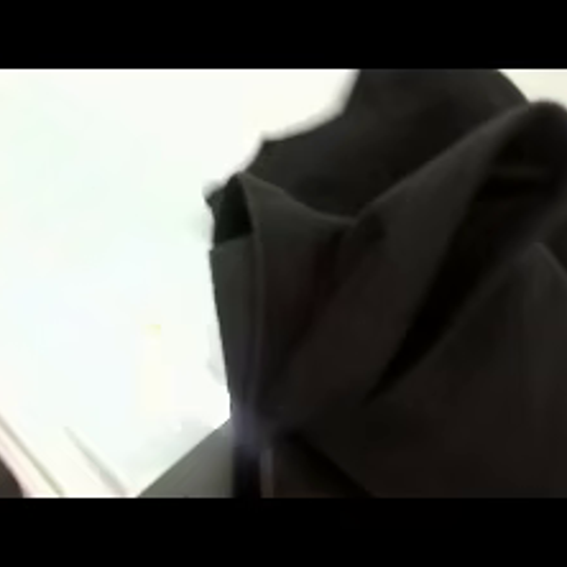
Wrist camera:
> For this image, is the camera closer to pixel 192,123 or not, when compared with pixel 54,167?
yes
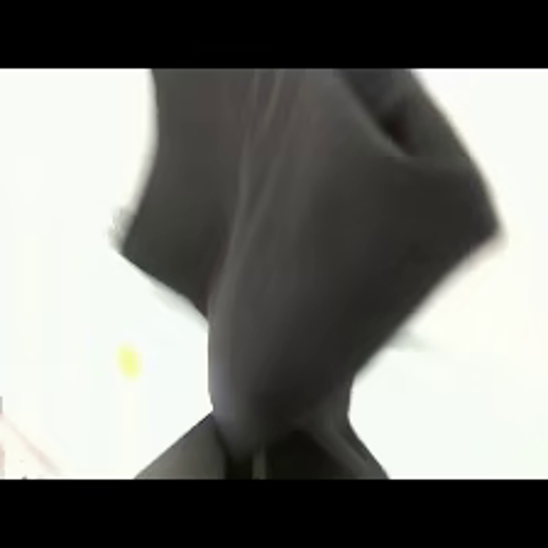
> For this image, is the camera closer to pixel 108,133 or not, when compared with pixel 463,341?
no
